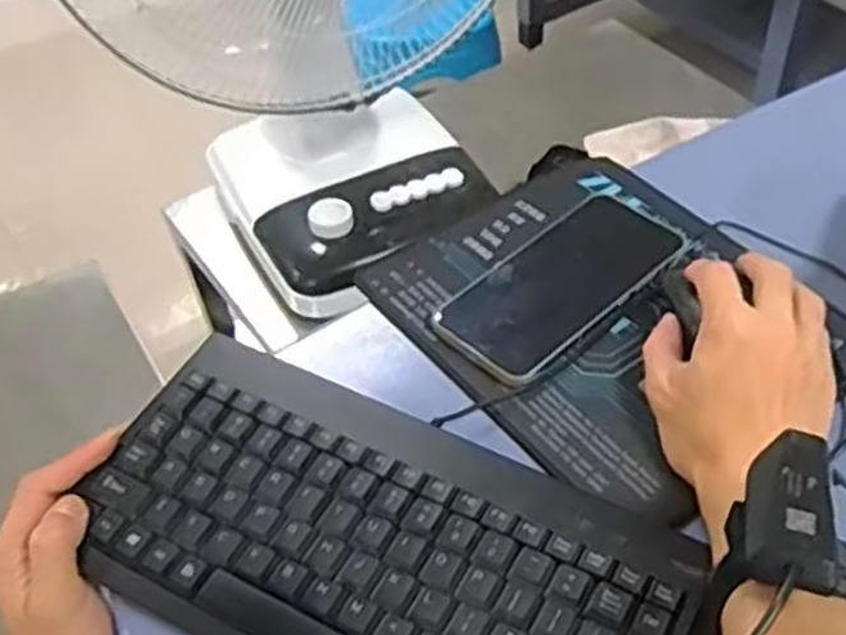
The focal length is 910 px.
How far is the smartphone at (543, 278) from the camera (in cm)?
55.0
